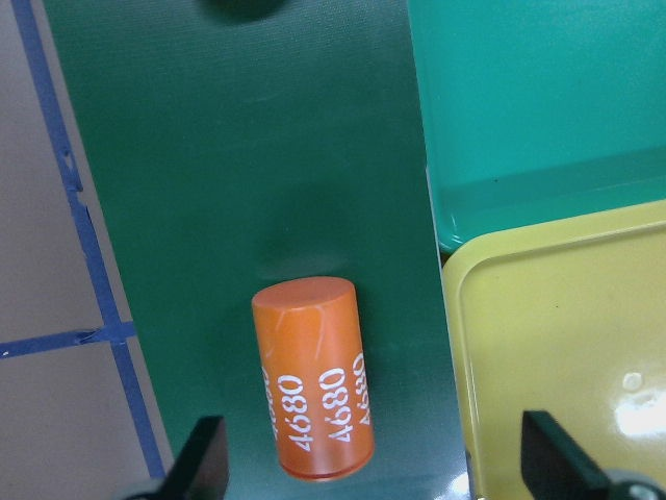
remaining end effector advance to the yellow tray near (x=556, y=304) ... 6 inches.
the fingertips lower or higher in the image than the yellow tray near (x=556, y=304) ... Lower.
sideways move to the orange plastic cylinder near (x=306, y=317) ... 1 inch to the left.
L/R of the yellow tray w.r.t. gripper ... Right.
